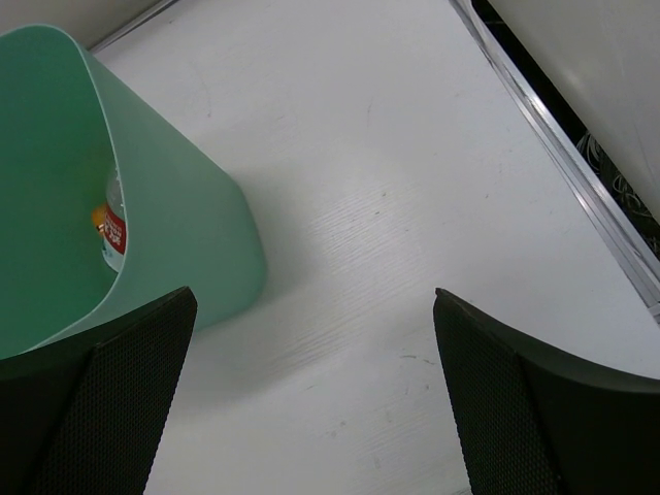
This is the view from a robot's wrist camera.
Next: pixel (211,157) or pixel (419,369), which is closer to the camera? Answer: pixel (419,369)
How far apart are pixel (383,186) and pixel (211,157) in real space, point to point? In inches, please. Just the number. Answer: 8.7
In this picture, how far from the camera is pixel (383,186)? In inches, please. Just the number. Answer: 18.1
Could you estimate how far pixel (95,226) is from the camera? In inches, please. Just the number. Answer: 17.5
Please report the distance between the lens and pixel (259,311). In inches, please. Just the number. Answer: 18.6
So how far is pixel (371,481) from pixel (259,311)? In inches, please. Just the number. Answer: 8.6
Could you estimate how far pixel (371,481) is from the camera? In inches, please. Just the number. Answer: 16.7
